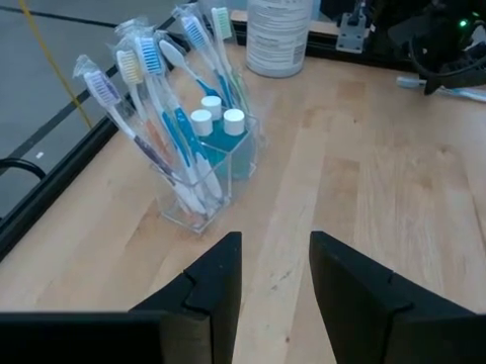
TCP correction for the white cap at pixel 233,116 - 0.02 m to the left, then 0.00 m up
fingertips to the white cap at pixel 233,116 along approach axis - 0.26 m
